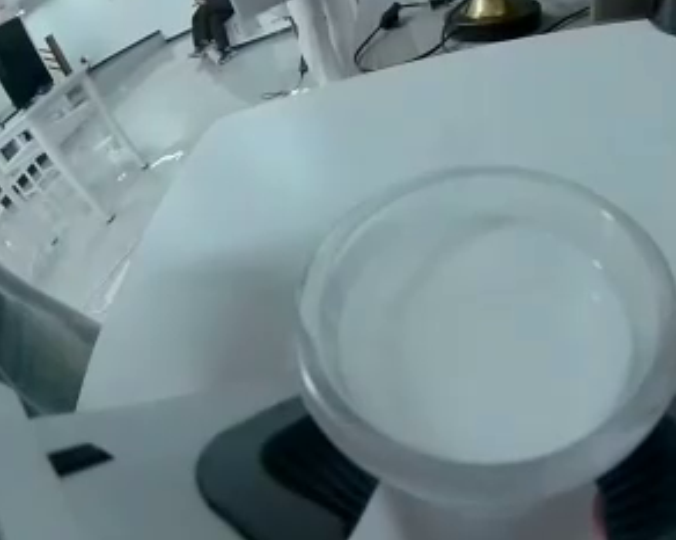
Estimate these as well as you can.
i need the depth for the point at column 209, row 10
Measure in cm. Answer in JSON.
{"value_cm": 309.1}

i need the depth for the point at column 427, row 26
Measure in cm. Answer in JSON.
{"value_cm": 40.8}

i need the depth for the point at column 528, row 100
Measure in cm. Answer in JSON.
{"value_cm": 19.8}

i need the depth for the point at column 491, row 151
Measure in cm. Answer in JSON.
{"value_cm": 18.5}

